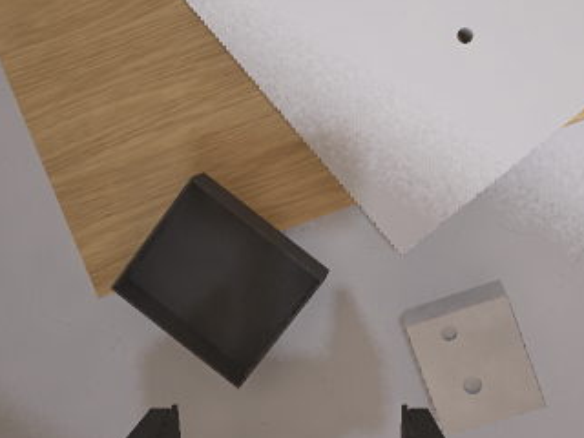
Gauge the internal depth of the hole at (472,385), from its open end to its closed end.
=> 0.4 centimeters
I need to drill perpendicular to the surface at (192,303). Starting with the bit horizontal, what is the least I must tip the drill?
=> 90 degrees
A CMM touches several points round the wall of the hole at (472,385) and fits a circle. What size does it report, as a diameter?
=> 1.0 centimeters
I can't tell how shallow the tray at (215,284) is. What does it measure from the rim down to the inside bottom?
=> 1.9 centimeters
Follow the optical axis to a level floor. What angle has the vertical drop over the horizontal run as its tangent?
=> 75 degrees
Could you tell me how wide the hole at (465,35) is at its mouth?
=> 0.8 centimeters
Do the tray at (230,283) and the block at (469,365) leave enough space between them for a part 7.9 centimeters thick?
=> No
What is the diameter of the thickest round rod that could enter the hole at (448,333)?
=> 0.8 centimeters
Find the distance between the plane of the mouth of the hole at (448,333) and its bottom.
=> 0.4 centimeters
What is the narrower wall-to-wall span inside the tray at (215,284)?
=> 7.4 centimeters
